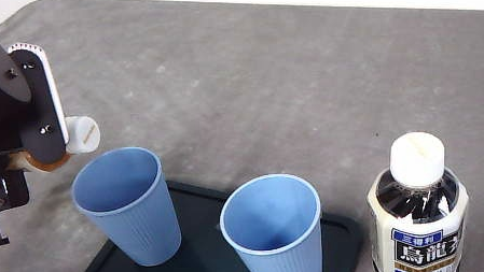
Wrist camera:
Query: To fill a windowsill from end to end, which would you need a smaller number of, the white cap seen at <418, 149> or the bottle seen at <416, 198>?
Result: the bottle
Query: Would a sleeve tailored to the bottle seen at <416, 198> be too loose on the white cap seen at <418, 149>?
Result: yes
